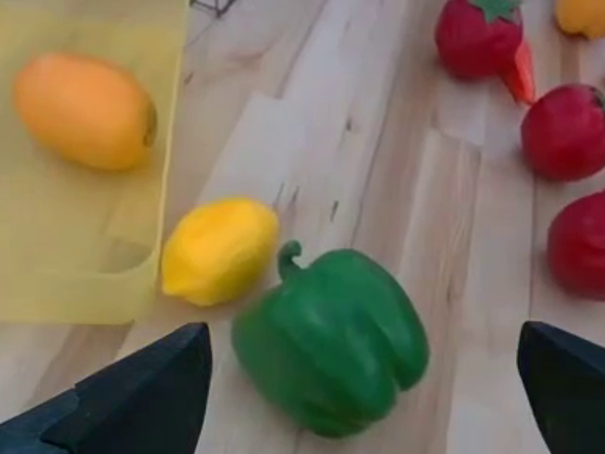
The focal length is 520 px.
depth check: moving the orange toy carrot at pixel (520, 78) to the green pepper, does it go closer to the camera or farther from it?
closer

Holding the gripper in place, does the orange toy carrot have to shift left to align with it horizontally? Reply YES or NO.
YES

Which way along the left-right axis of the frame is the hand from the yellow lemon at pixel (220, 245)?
right

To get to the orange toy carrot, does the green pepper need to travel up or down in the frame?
up

